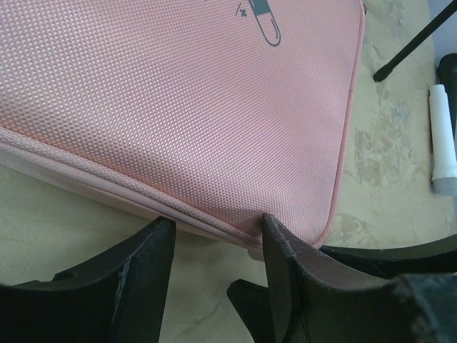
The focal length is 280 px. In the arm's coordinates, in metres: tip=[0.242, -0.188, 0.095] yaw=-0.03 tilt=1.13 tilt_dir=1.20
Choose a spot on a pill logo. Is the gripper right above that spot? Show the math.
Pill logo: at (264, 16)
Spot straight below the gripper: (217, 219)
Error right in the image ~ 0.021 m
Error up in the image ~ 0.122 m
Image right, in the arm's axes = (cos(yaw), sin(yaw)) = (cos(-0.03), sin(-0.03)) = (1.000, -0.030)
Image up, in the arm's axes = (-sin(yaw), cos(yaw)) = (0.030, 1.000)
Move = error right * image right + error up * image up = 0.021 * (1.000, -0.030) + 0.122 * (0.030, 1.000) = (0.025, 0.121) m
Goal = tip + move = (0.242, -0.188) + (0.025, 0.121) = (0.267, -0.067) m
Distance to move = sqrt(0.025**2 + 0.121**2) = 0.124 m
Lined up (within 0.02 m)? 0.124 >= 0.02, so no
